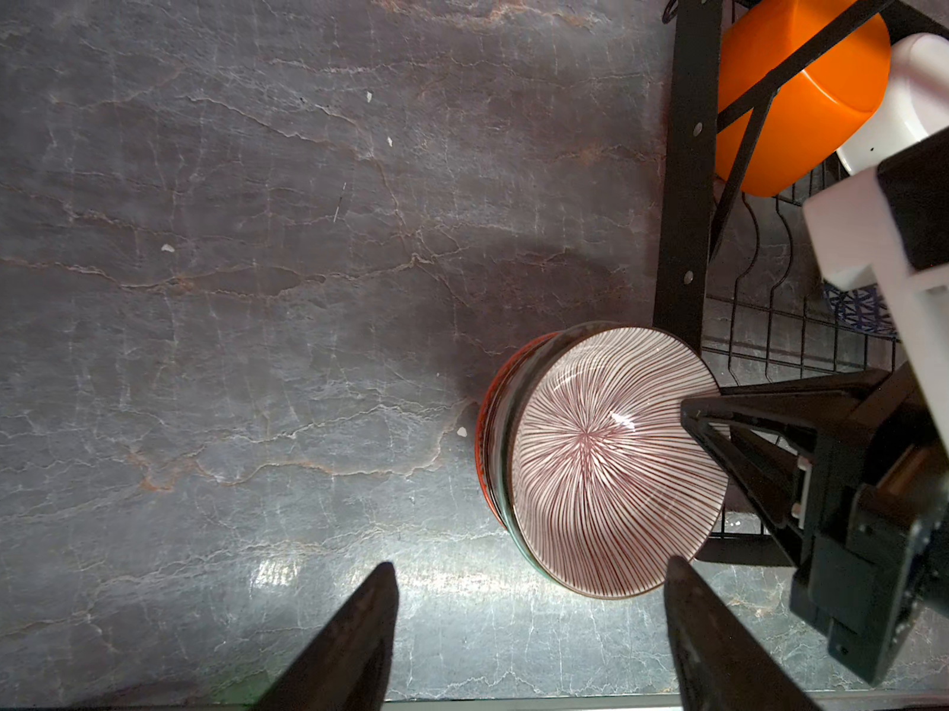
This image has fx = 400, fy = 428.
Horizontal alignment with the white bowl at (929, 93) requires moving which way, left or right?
right
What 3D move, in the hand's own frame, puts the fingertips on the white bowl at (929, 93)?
right 30.7 cm, then up 11.7 cm, then forward 29.7 cm
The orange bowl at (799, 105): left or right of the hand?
right
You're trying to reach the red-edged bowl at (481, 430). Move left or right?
left
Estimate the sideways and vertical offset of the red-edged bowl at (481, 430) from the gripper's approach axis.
left 2.5 cm, then down 3.6 cm
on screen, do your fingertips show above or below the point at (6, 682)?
above
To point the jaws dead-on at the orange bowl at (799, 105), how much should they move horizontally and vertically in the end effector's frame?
right 16.0 cm, then up 10.4 cm
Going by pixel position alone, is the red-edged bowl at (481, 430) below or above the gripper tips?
above
